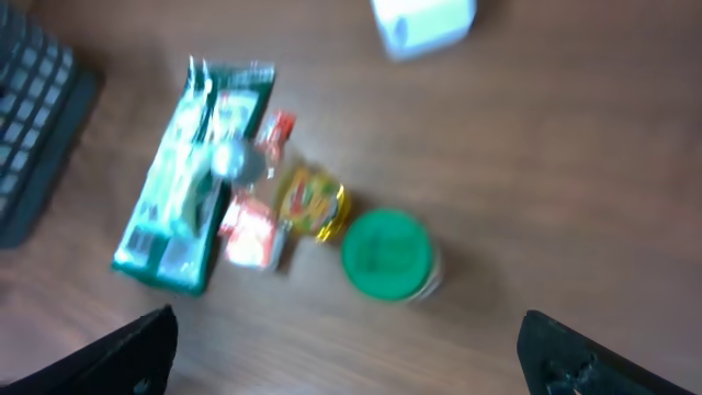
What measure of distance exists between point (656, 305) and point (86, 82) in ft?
2.537

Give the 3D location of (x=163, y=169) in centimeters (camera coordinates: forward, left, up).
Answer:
(41.1, 21.3, 3.1)

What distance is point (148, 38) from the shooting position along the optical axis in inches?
22.59

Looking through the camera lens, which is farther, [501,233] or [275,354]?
[275,354]

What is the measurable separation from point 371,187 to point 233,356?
226mm

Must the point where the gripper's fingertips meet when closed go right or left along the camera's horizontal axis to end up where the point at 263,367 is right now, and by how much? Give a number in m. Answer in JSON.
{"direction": "left", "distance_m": 0.083}

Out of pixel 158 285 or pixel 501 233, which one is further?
pixel 158 285

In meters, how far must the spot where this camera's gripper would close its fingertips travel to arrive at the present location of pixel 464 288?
0.239

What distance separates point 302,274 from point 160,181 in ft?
0.657

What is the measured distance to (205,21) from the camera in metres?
0.533

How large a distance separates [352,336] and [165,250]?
24.8cm

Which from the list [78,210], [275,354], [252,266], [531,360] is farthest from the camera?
[78,210]

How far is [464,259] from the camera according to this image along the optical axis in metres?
0.312

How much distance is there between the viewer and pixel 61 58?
537 millimetres

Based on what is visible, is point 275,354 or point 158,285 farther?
point 158,285

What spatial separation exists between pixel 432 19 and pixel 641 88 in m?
0.192

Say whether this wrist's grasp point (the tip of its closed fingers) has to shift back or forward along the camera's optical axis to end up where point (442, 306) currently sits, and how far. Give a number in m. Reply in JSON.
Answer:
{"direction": "forward", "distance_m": 0.214}

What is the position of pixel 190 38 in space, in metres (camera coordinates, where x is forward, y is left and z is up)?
(0.534, 0.238, 0.239)

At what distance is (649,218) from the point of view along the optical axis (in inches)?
10.72

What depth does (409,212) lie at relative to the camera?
341 millimetres

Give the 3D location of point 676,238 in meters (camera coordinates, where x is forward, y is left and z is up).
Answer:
(0.264, -0.246, -0.031)

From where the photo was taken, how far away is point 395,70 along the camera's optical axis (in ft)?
1.282

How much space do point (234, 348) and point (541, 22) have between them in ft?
1.483

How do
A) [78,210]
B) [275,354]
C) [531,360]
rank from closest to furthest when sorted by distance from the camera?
[531,360], [275,354], [78,210]

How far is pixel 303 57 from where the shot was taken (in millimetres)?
443

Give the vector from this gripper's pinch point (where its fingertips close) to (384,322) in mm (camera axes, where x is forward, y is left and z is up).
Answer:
(227, -34, -79)

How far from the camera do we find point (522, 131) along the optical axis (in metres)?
0.324
